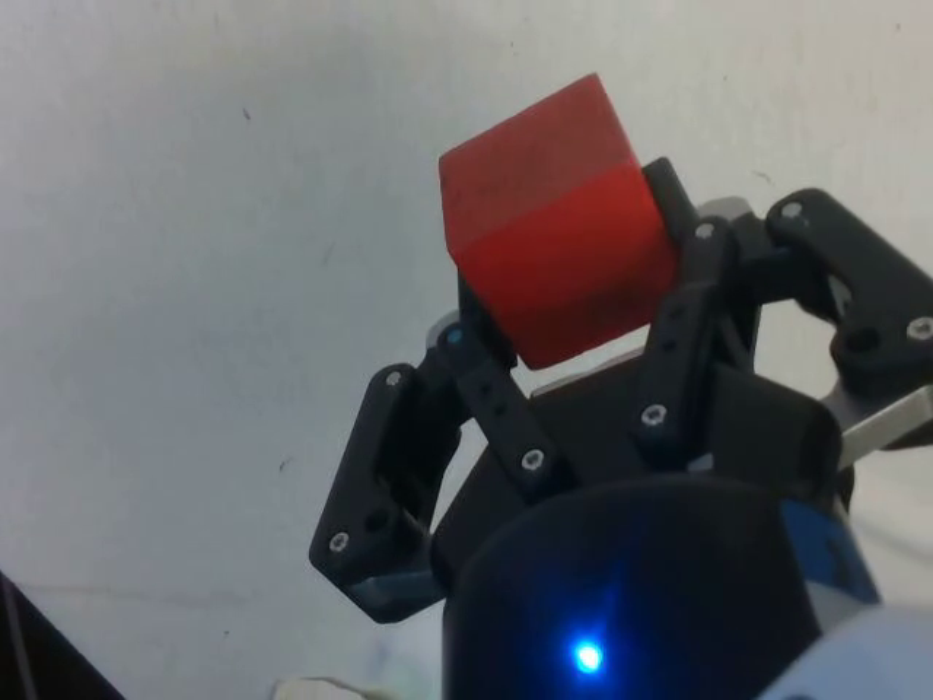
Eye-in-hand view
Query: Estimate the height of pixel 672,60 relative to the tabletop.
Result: 0.0cm.
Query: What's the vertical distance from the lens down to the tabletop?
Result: 38.5cm.
